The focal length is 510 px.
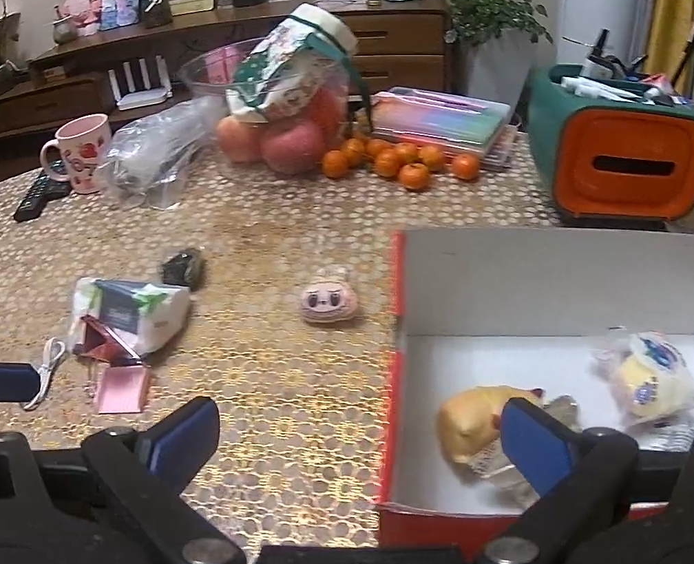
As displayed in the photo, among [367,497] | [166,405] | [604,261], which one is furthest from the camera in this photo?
[166,405]

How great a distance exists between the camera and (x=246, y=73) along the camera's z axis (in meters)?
0.62

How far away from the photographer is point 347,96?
25.15 inches

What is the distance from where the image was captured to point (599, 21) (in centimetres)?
135.2

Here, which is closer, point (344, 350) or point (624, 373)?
point (624, 373)

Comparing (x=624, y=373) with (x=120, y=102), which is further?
(x=120, y=102)

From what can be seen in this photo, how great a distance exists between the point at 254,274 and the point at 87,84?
1783 millimetres

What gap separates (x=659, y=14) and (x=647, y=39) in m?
0.11

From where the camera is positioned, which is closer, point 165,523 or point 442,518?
point 165,523

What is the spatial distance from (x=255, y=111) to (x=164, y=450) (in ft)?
1.83

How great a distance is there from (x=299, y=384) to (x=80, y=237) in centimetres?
38.9

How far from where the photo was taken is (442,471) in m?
0.33

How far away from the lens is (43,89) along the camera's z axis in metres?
1.78

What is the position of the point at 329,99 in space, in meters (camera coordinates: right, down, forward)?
(-0.023, -0.235, 0.633)

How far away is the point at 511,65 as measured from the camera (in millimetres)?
1617

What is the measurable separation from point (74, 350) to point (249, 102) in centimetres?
36.1

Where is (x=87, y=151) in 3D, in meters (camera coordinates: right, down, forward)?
(-0.369, -0.185, 0.646)

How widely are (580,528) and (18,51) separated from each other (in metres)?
2.84

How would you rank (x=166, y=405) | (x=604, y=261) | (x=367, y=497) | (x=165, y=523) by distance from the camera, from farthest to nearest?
(x=166, y=405) > (x=604, y=261) > (x=367, y=497) > (x=165, y=523)

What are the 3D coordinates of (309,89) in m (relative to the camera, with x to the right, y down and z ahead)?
(-0.048, -0.238, 0.607)

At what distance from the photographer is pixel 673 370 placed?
1.017 ft

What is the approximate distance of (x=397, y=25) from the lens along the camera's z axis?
155.0 centimetres

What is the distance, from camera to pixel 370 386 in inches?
15.46
